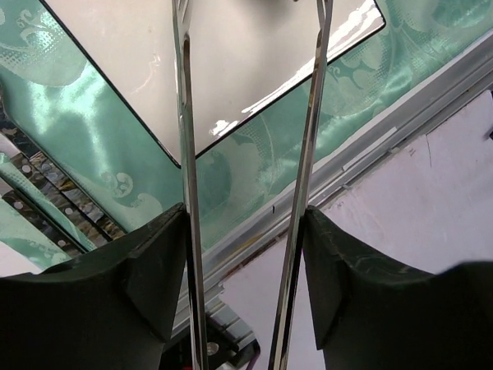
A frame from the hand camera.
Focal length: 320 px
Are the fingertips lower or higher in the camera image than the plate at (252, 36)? Lower.
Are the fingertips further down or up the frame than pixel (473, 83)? Down.
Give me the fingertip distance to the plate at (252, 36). 16.7 cm.
